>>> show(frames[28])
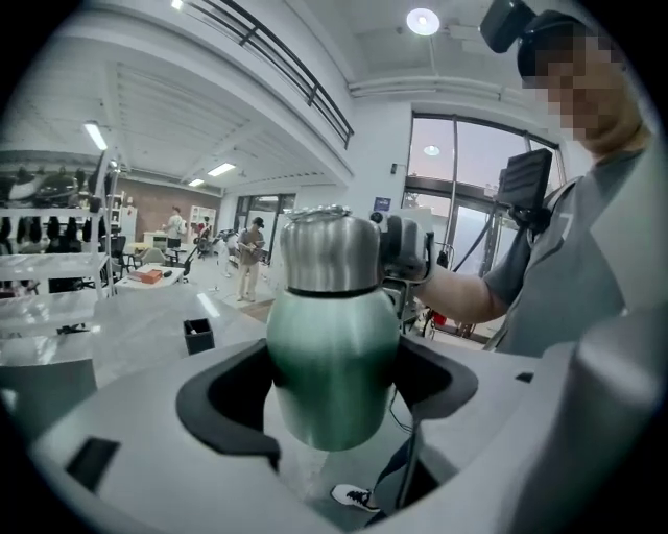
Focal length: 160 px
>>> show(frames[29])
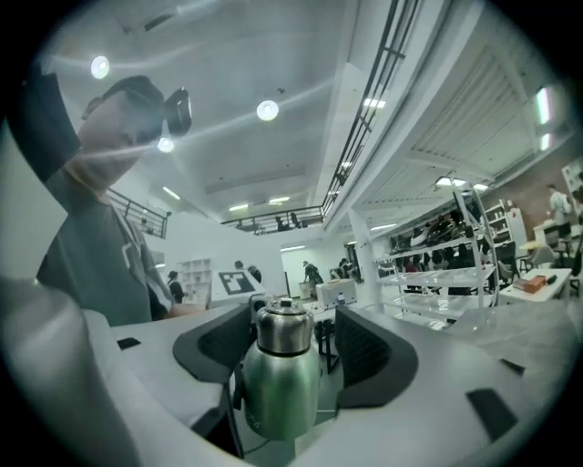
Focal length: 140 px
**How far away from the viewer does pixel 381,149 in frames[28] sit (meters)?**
2.68 m

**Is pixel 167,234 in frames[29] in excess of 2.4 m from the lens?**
yes

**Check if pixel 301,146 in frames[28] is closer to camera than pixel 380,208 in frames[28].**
yes

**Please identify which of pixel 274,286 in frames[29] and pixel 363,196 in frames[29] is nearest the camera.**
pixel 363,196 in frames[29]

